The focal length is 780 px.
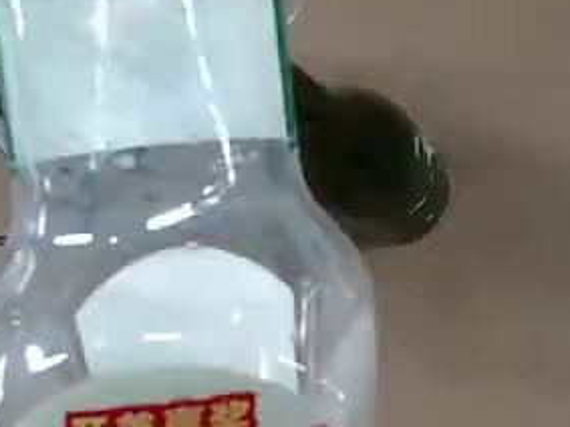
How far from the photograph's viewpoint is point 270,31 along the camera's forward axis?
10.6cm

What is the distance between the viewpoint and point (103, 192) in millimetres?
97

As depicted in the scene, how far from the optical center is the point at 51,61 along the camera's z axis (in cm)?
9.7

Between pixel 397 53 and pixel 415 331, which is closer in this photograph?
pixel 415 331

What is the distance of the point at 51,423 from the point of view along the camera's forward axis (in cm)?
8.8

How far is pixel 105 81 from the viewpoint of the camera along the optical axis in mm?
97

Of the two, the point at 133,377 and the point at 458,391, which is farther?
the point at 458,391

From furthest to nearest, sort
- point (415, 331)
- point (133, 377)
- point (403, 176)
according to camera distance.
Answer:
1. point (415, 331)
2. point (403, 176)
3. point (133, 377)

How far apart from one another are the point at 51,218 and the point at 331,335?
0.125 ft

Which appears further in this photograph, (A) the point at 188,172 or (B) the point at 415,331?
(B) the point at 415,331

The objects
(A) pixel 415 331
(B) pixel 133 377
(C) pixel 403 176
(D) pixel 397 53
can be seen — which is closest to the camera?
(B) pixel 133 377

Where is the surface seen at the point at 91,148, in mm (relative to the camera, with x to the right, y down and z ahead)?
(-24, -8, 97)

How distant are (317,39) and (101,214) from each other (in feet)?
1.972

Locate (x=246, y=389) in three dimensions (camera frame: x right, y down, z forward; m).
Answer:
(-0.005, 0.021, 0.091)

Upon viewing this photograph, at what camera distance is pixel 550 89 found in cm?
59.8

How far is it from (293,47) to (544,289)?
0.960 feet

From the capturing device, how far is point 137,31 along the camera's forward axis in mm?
97

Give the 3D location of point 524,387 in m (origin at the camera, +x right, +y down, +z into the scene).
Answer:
(0.173, 0.126, 0.564)

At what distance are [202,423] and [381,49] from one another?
0.593m

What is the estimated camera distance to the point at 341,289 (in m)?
0.103

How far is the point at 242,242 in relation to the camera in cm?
9.9

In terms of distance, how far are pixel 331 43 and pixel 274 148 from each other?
58.5 cm

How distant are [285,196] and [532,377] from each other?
0.507m
